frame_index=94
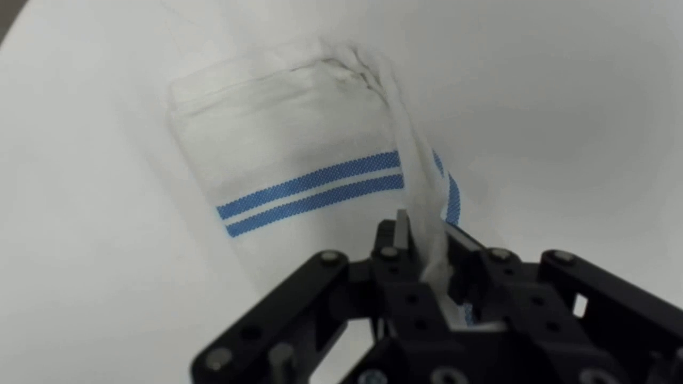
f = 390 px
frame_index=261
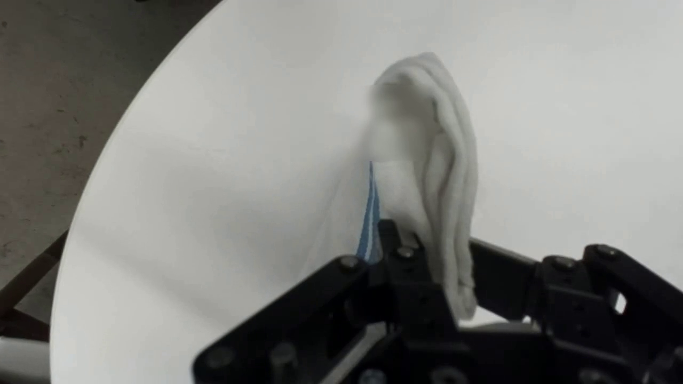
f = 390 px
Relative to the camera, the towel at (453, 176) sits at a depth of 13.9 cm.
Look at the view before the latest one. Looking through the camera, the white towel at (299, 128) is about 22.9 cm away.
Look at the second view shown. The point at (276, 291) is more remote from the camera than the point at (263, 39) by 5.7 cm.
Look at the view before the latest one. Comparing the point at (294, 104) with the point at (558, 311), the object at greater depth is the point at (294, 104).
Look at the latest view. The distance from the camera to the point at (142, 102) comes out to 29.9 cm.
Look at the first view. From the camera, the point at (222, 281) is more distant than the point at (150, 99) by 4.6 cm.
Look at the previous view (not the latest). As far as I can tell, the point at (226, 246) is 28.7 cm from the camera.
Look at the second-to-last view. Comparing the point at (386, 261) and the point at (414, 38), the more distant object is the point at (414, 38).
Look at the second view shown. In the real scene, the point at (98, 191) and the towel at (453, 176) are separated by 29.0 cm, point to point.
